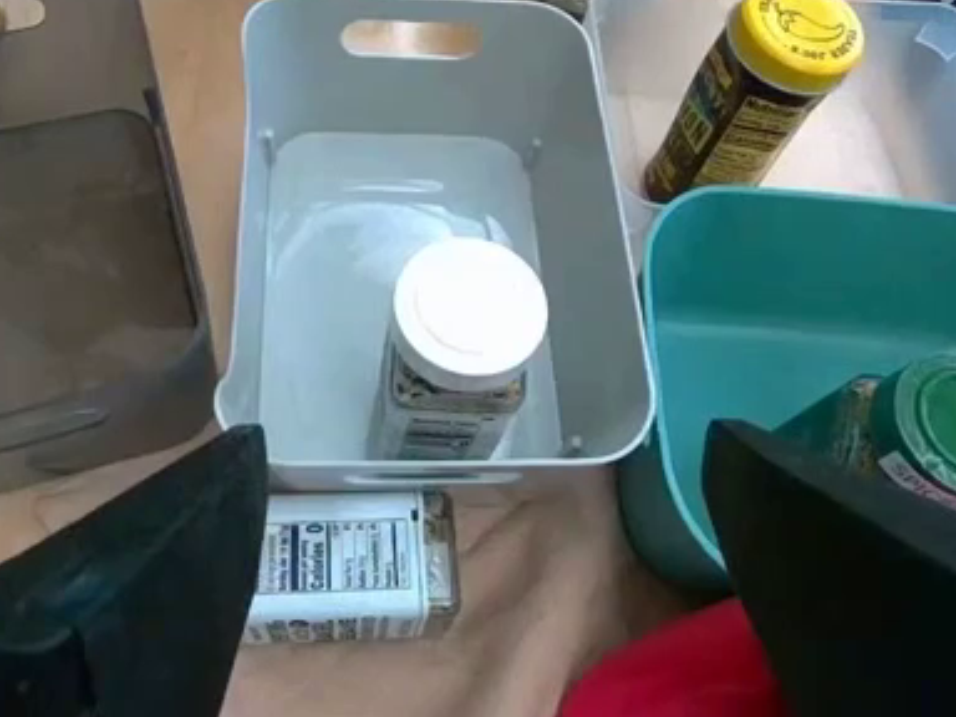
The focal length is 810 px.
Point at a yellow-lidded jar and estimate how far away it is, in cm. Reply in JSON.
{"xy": [753, 85], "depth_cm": 30.8}
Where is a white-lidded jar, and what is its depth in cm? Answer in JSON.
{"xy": [464, 349], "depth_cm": 22.8}
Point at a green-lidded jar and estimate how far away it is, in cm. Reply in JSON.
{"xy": [954, 436], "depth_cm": 22.8}
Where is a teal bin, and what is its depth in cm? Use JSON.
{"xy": [777, 280], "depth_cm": 34.1}
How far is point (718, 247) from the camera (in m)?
0.327
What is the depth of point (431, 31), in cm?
38.8
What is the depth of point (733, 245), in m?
0.326
